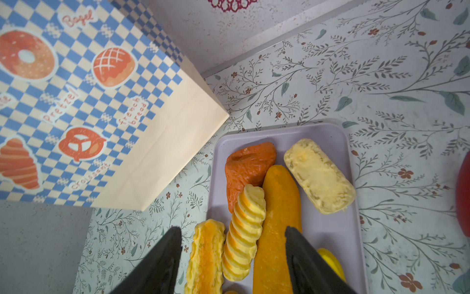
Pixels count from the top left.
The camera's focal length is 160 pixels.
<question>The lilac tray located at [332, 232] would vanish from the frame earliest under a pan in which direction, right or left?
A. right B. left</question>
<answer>B</answer>
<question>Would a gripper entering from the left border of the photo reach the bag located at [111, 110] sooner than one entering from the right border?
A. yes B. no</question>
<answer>A</answer>
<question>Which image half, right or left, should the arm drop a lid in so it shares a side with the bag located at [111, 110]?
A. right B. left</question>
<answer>B</answer>
